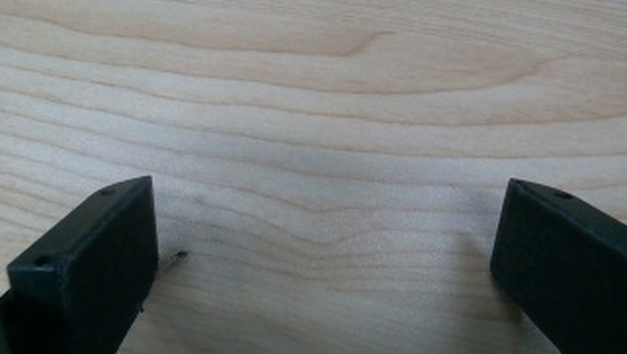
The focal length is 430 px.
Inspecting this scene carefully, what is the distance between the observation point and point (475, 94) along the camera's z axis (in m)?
0.130

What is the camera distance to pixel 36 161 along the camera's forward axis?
11.1 centimetres

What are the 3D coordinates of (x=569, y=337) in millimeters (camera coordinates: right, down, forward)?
(44, 28, 76)

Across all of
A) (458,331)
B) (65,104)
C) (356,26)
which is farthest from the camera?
(356,26)

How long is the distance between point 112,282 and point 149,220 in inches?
0.64

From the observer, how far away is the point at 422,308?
0.330 ft

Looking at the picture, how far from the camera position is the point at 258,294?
9.9cm

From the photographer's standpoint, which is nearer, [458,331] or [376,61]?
[458,331]

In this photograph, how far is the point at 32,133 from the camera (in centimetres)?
11.5

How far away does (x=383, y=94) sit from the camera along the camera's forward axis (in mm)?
128

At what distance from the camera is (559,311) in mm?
78

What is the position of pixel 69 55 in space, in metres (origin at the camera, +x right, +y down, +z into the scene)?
(-0.077, -0.038, 0.129)

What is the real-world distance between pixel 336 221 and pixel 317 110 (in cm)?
3.4

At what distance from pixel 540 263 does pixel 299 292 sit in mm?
50

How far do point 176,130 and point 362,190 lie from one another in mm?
54

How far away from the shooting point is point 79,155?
112 millimetres

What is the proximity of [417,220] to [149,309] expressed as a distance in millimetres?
69

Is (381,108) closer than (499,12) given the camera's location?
Yes

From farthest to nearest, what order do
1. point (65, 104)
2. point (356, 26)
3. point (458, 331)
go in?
point (356, 26) > point (65, 104) > point (458, 331)

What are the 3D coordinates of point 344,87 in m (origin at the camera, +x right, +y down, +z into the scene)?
(0.009, -0.027, 0.128)

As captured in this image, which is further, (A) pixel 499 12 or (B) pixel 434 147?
(A) pixel 499 12

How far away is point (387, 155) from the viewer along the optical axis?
4.67 inches

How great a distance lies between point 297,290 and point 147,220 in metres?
0.039
